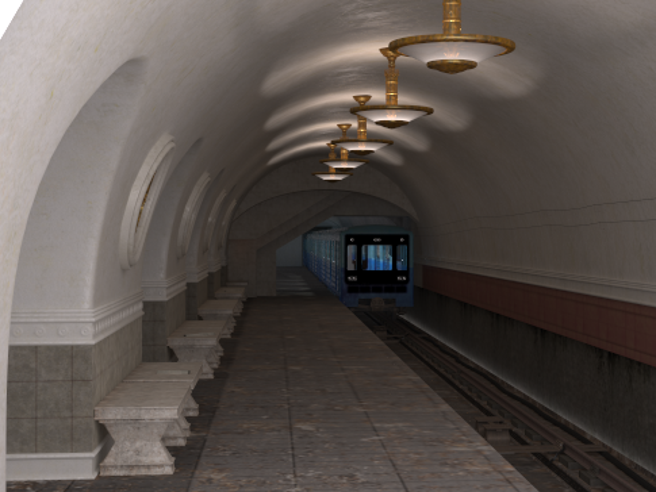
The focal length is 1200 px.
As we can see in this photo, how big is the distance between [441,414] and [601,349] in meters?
4.80

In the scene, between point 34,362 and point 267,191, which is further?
point 267,191

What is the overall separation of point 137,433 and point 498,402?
36.7 ft

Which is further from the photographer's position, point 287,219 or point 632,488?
point 287,219

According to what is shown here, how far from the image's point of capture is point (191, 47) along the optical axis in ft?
28.2

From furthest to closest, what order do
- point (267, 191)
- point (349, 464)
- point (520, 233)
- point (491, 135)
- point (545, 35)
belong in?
1. point (267, 191)
2. point (520, 233)
3. point (491, 135)
4. point (545, 35)
5. point (349, 464)

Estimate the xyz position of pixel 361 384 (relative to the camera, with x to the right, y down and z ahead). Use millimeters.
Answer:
(407, 1648, 14291)

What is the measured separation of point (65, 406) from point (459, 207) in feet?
58.3

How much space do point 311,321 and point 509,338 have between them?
471 centimetres

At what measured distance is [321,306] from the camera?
30524 mm

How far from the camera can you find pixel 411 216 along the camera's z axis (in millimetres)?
34000

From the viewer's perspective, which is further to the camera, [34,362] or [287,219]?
[287,219]

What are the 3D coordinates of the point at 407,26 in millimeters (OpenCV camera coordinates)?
(854, -2350, 12765)

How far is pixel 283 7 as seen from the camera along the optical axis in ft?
32.2

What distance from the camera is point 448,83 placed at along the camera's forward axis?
1630cm

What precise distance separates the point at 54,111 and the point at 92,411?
11.5 feet

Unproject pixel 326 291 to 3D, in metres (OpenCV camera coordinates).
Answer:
(-0.03, 1.46, 38.88)

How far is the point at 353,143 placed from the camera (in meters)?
18.8

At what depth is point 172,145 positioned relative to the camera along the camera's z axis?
10.4 metres

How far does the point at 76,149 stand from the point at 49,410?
6.26ft

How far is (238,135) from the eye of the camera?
56.4 ft

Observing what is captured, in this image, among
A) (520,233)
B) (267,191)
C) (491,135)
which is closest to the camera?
(491,135)

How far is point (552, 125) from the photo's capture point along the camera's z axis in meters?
14.9
